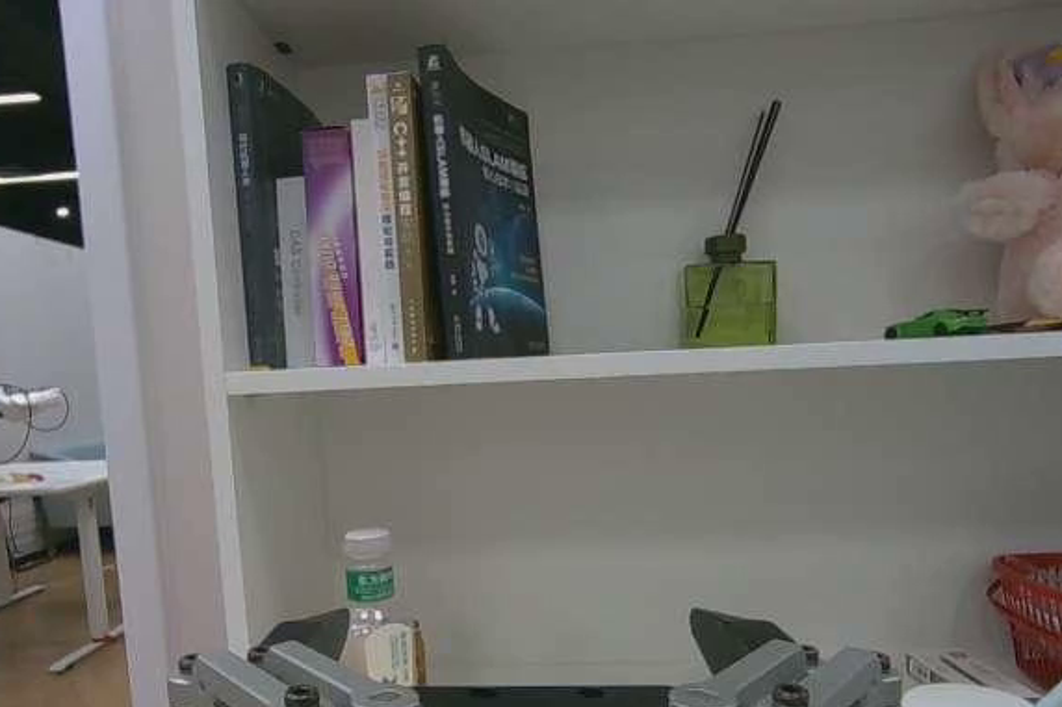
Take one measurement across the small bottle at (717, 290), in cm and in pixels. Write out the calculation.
Real size ≈ 9.1 cm
Edge pixels: (684, 290), (775, 290)
Apparent size = 775 − 684 = 91 px
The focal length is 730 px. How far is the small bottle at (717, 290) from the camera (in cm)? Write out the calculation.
Distance from the camera = focal length × real size ÷ apparent size = 730 × 9.1 ÷ 91 = 73.0 cm
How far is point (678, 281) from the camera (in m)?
0.780
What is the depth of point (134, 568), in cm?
81.9
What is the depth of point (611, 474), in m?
0.812
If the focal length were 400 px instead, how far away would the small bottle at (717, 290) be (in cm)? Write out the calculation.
Distance from the camera = focal length × real size ÷ apparent size = 400 × 9.1 ÷ 91 = 40.0 cm
